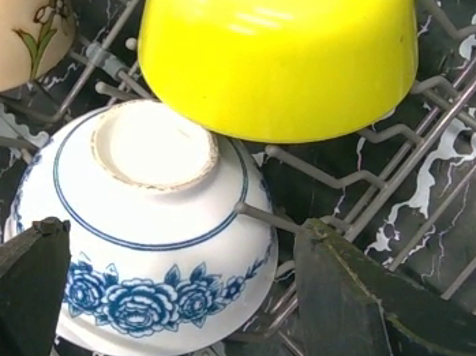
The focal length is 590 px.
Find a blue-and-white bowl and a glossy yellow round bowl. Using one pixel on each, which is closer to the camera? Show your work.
Blue-and-white bowl: at (132, 175), depth ~ 21.3 cm
Glossy yellow round bowl: at (277, 36), depth ~ 19.0 cm
Compare the depths: 19.0 < 21.3
Closer to the camera: glossy yellow round bowl
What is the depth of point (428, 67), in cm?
30.8
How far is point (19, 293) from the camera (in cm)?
11.1
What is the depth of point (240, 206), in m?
0.22
